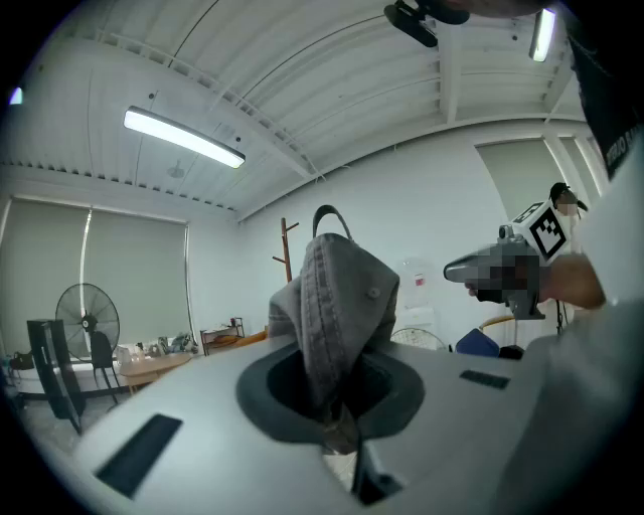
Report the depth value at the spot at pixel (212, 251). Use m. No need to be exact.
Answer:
about 2.40 m
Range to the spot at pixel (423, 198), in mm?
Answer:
about 1438 mm
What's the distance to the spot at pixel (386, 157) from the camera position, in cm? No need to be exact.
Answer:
about 166 cm
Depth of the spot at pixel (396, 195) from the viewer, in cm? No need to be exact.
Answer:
about 159 cm
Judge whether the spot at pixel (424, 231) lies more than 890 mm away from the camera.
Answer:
yes
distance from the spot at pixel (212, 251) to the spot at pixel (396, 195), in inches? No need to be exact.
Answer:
about 120 in
